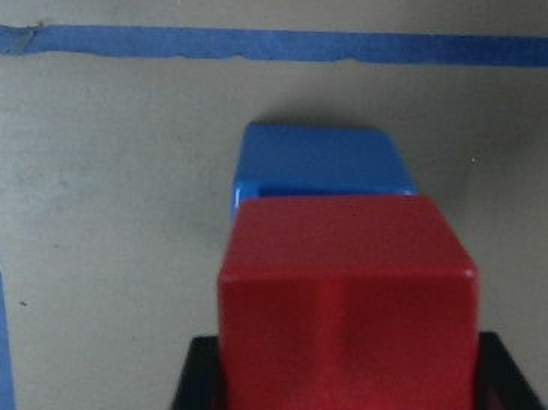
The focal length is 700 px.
(1) Fingertips: closer than 10 millimetres to the red block?
Solution: No
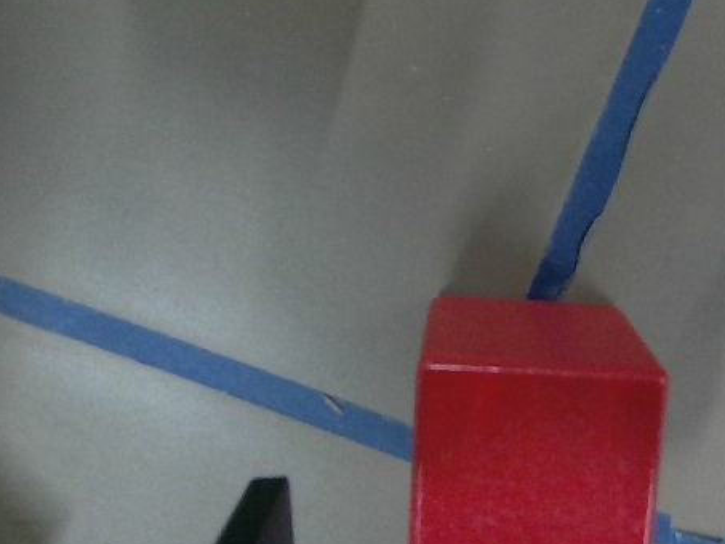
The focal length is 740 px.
(2) Fingertips: closer than 10 millimetres to the red block seen at 541,400?
Solution: No
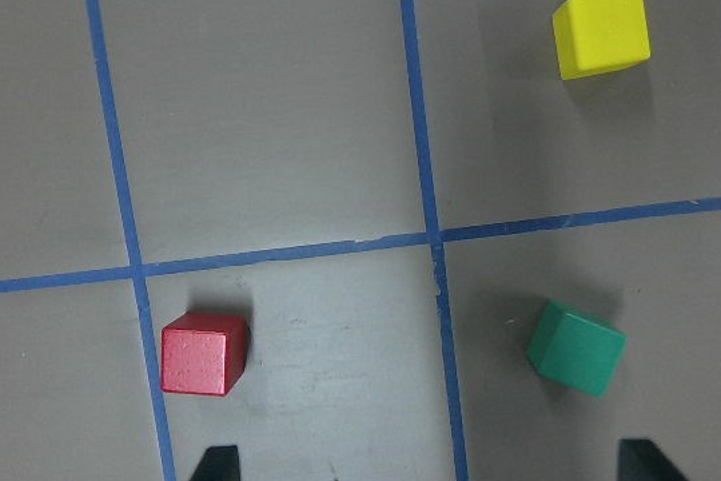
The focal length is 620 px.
(3) Fingertips: closer than 170 millimetres to the red block?
Solution: No
